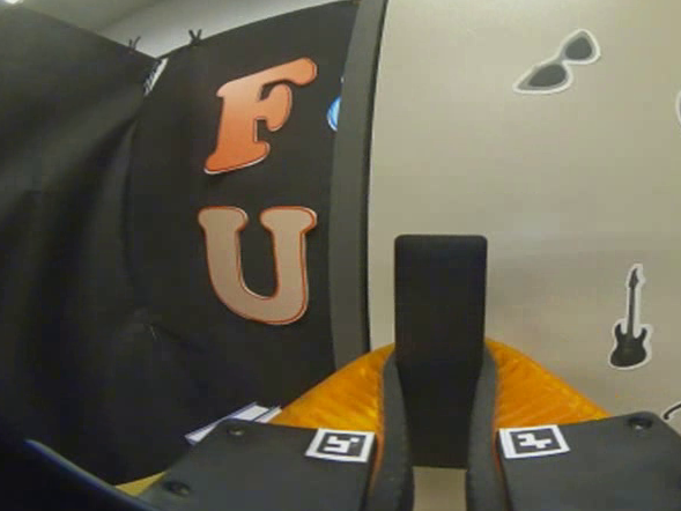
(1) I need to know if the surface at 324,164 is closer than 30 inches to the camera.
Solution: Yes
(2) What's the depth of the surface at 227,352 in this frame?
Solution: 28.9 inches
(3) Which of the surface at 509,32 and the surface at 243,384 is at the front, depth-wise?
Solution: The surface at 509,32
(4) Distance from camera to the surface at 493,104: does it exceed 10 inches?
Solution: No
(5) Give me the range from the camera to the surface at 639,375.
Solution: 5.2 inches
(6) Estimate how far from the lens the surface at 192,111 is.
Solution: 29.8 inches
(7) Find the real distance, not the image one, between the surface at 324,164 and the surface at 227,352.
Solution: 18.2 inches
